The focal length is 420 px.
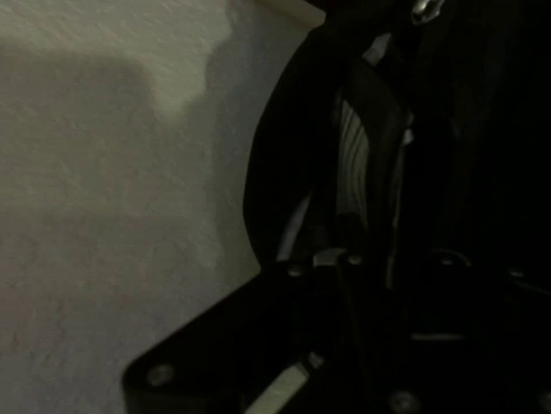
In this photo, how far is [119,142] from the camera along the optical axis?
8.94 inches

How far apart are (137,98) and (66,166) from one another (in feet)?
0.217

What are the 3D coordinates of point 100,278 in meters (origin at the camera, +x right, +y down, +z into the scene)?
(-0.073, 0.030, 0.182)

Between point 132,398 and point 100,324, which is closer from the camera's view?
point 132,398

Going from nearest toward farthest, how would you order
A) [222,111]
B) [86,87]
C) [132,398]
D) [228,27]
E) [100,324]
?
[132,398]
[100,324]
[86,87]
[222,111]
[228,27]

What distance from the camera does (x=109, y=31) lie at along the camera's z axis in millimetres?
273

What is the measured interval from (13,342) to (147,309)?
4.7 centimetres

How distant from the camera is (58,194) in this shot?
196 millimetres

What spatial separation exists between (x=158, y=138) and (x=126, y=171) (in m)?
0.031

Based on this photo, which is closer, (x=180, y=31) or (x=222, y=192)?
(x=222, y=192)

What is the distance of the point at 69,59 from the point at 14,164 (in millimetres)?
81

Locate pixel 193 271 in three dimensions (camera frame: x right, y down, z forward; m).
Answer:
(-0.038, 0.031, 0.201)

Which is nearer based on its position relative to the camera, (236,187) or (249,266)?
(249,266)

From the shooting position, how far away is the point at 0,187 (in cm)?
18.7

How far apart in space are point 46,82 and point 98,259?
0.108m

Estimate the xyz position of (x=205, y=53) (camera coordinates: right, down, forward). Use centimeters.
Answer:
(-5.0, -11.0, 30.5)

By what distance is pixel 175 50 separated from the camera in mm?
292

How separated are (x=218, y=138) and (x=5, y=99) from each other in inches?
4.26

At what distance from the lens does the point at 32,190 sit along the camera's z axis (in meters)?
0.192

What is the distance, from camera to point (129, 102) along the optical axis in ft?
0.810

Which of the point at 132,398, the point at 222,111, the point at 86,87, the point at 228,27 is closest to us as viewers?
the point at 132,398

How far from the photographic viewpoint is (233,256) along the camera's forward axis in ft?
0.707

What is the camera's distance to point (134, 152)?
0.228 metres
